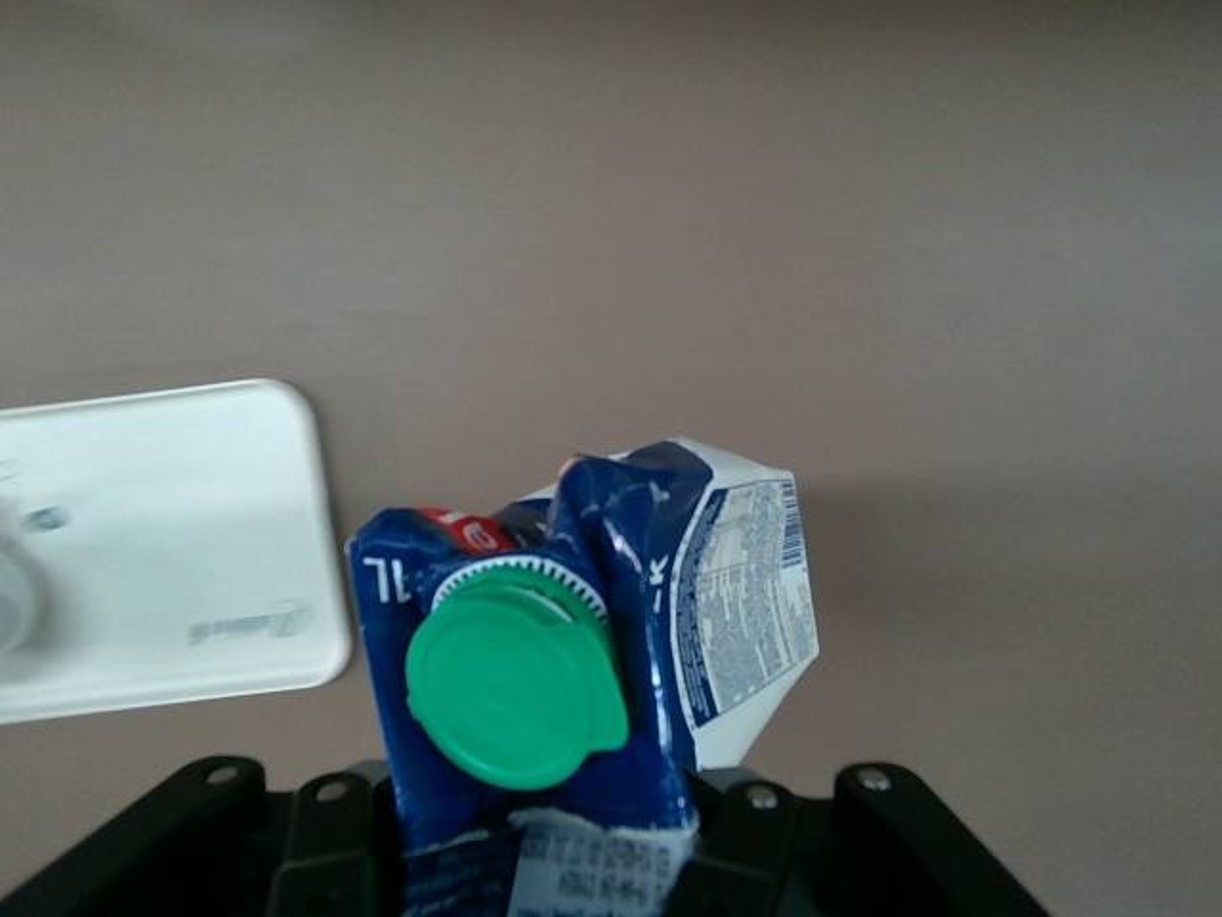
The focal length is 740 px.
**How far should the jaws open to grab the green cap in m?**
0.028 m

